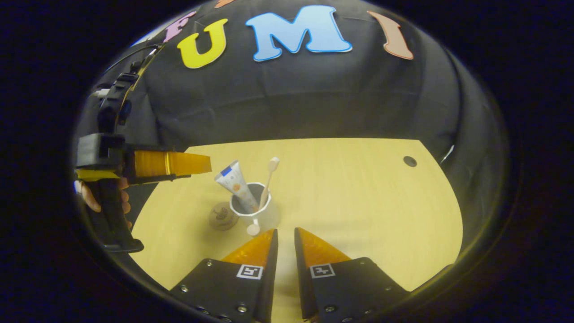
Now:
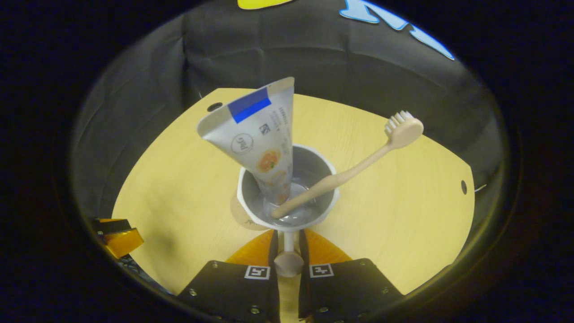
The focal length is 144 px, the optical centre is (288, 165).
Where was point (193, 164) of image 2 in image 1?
[185, 203]
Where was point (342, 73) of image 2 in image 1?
[268, 115]
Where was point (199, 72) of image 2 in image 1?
[170, 131]
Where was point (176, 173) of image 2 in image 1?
[174, 210]
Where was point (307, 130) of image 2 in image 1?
[250, 167]
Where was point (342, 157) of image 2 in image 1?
[273, 178]
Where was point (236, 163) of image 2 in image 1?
[210, 197]
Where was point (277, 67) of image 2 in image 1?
[225, 122]
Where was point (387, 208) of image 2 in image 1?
[310, 201]
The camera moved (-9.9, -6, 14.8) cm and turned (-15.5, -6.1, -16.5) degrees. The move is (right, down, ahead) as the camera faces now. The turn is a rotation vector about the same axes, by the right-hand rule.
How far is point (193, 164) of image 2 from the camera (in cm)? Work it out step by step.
Match in image 1: (185, 203)
Lens distortion: too large to triangulate
Estimated depth ≈ 26.9 cm
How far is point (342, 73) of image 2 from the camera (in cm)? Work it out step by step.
Match in image 1: (268, 115)
Lens distortion: too large to triangulate
Estimated depth ≈ 33.1 cm
